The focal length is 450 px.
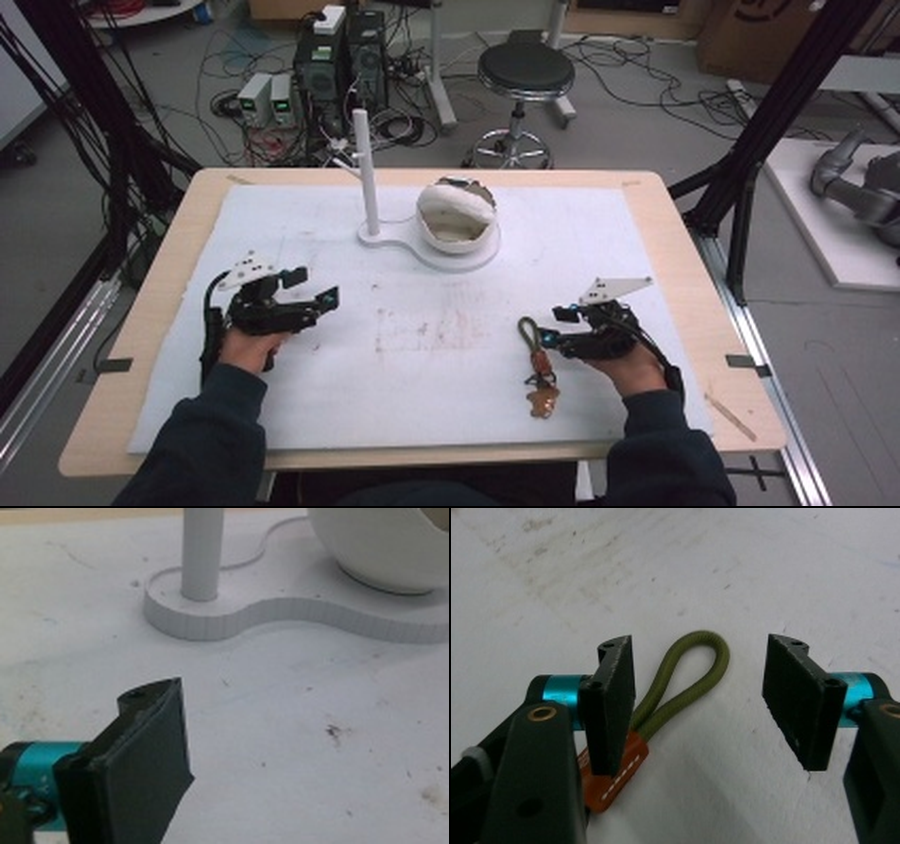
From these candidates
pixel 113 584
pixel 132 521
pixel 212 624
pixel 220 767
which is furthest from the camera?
pixel 132 521

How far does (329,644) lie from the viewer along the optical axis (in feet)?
0.86

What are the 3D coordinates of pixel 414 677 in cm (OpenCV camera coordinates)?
(10.8, 0.1, 24.5)

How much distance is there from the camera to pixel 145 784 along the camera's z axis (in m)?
0.08

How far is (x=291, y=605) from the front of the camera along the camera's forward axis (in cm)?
27.3

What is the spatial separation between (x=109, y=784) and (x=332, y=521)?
24.1 centimetres

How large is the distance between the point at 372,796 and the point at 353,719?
0.05 meters

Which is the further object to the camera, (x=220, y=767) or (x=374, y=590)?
(x=374, y=590)

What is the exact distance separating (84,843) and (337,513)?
243 millimetres

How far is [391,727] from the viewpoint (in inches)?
8.28

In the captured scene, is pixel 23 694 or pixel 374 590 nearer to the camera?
pixel 23 694

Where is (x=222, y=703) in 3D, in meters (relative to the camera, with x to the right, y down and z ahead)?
(0.000, 0.013, 0.215)

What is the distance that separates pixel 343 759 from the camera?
19.3 centimetres

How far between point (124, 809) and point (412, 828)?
13.3cm

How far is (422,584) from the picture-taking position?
0.27 meters

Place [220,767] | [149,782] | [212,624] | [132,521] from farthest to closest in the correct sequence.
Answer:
[132,521]
[212,624]
[220,767]
[149,782]

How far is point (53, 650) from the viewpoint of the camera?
233 millimetres

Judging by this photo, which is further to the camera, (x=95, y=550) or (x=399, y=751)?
(x=95, y=550)

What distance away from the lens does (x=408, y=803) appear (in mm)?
176

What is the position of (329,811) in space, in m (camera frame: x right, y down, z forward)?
(0.041, 0.053, 0.171)

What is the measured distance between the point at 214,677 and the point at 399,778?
0.10 m

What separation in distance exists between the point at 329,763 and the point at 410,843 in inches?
1.84

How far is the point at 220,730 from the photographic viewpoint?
201mm
